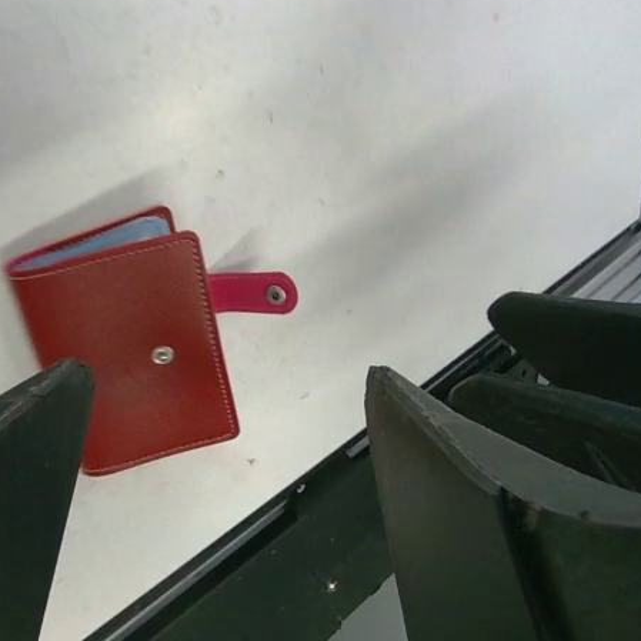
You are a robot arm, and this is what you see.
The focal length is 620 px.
- In this picture, the card holder at <122, 299> is left of the gripper or right?
A. right
B. left
- B
- how far do I still have to push forward to be even with the card holder at <122, 299>
A. 7.8 cm
B. 3.6 cm
C. 1.7 cm
D. 0.8 cm
- A
